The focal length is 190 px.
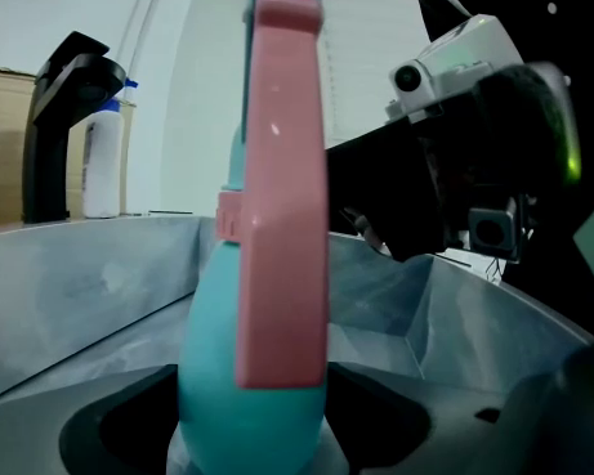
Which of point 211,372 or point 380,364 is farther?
point 380,364

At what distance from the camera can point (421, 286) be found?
252 millimetres

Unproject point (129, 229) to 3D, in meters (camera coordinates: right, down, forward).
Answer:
(-0.175, -0.015, 0.159)

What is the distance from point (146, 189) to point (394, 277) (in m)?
0.448

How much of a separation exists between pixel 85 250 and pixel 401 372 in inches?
13.78

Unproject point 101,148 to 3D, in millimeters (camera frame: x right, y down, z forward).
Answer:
(-180, -98, 125)

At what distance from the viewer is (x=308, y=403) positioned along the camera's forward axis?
6.1cm

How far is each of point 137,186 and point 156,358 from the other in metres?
0.309

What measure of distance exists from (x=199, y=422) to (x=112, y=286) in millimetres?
180

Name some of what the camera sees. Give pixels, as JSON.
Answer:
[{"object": "pink trigger", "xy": [281, 187]}]

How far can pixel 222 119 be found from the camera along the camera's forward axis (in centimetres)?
71.9

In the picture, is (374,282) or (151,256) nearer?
(151,256)

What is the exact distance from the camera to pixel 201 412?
0.050 m

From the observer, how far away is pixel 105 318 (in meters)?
0.128

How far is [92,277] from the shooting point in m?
0.117

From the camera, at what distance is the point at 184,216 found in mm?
246

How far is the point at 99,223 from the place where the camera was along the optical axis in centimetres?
12.5

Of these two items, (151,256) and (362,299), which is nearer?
(151,256)
